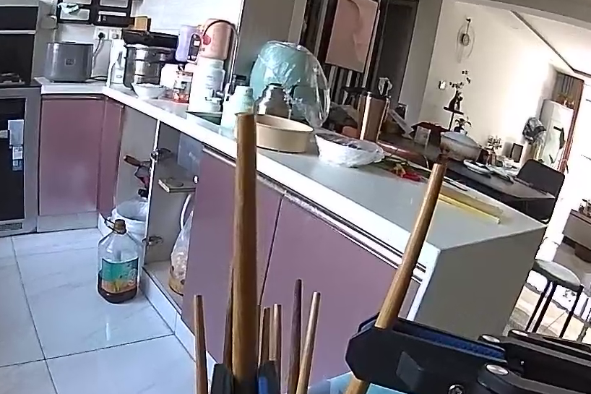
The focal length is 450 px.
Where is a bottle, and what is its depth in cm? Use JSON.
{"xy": [118, 280], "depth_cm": 183.7}
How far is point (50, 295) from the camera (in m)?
1.788
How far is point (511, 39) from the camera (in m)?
4.421
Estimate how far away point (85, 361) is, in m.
1.484
